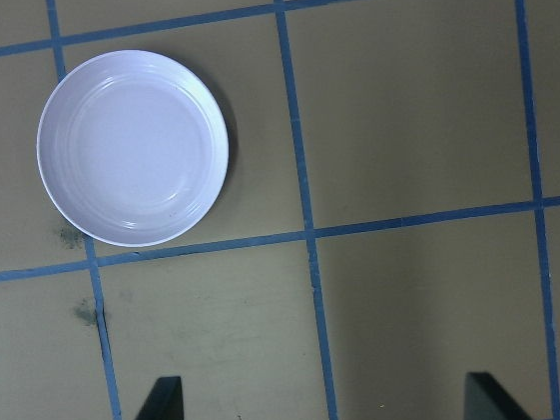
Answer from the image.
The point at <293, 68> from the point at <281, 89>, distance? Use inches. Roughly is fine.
Around 1 in.
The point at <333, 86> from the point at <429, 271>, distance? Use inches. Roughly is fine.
Around 9 in.
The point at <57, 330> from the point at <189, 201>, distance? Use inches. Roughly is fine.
Around 8 in.
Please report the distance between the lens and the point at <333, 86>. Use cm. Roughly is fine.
Around 48 cm.
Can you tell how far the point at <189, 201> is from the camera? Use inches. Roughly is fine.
Around 19 in.
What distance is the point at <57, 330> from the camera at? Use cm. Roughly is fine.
Around 52 cm.
